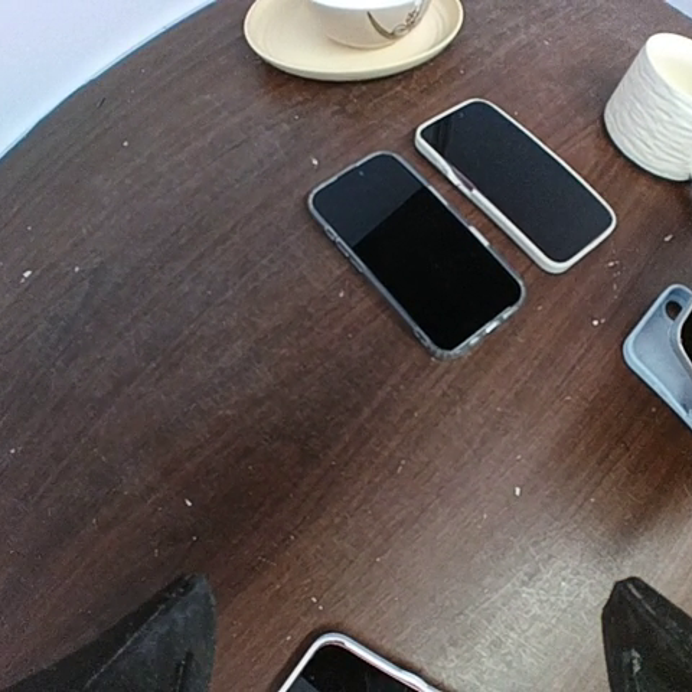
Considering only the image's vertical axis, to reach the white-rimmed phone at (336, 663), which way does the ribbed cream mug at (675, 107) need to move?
down
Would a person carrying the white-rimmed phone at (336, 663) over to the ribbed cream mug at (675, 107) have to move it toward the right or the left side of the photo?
right
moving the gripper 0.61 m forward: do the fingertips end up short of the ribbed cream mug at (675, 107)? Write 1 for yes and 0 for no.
0
